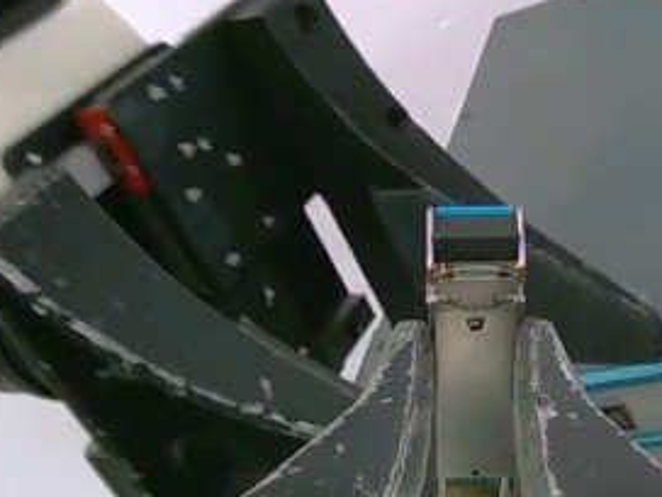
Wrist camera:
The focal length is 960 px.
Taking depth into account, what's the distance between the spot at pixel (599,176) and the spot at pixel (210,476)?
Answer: Just about 24.1 centimetres.
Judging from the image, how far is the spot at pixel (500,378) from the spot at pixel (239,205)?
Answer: Roughly 11.1 centimetres in a straight line.
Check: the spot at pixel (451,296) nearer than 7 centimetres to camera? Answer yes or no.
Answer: no
